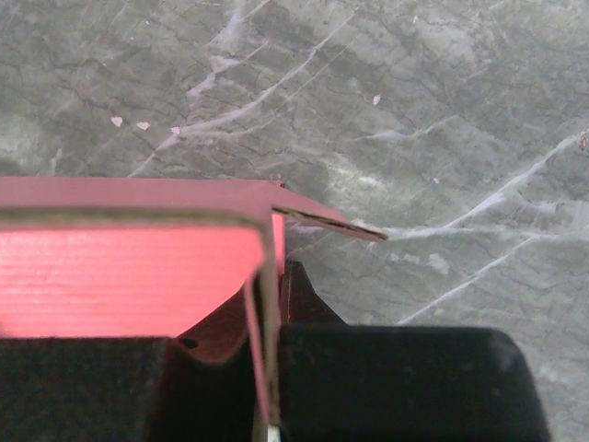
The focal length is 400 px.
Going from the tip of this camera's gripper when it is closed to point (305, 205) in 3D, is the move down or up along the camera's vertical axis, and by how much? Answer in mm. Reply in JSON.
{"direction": "up", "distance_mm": 24}

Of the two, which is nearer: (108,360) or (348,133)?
(108,360)

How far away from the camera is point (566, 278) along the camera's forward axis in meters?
0.138

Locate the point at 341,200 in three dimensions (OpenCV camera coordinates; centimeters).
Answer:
(1.7, -0.8, 14.5)

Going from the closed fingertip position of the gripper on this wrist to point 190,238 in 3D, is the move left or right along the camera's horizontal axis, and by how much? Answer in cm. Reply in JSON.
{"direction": "left", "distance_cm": 3.4}

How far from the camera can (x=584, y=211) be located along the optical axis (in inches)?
5.22

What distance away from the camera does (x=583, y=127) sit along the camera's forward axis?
127 millimetres

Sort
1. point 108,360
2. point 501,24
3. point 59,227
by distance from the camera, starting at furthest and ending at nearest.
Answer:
point 59,227 > point 501,24 > point 108,360

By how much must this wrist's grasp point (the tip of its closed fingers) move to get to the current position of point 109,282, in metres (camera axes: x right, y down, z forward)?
(-0.067, 0.006, 0.005)

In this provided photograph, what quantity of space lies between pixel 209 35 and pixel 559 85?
0.388 feet

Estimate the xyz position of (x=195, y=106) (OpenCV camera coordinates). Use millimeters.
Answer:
(-37, -42, 147)

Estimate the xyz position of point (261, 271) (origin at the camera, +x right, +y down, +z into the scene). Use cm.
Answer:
(-1.0, 1.6, 12.6)

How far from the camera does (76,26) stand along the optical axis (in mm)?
148

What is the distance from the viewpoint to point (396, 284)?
5.86 inches

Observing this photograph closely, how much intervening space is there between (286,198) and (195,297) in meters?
0.053

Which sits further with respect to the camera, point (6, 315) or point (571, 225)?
point (6, 315)

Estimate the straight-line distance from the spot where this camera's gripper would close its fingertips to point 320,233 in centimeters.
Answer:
1.9

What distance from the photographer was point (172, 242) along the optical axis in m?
0.149

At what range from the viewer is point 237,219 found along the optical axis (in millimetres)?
147

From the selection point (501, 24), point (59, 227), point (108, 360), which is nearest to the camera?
point (108, 360)

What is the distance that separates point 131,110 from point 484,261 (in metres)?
0.142

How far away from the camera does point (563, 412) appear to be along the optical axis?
0.148 m

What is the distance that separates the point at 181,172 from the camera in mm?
154

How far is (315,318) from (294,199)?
0.066 metres

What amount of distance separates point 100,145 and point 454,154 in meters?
0.133

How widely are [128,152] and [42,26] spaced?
2.23 inches

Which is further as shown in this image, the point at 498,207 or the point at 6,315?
the point at 6,315
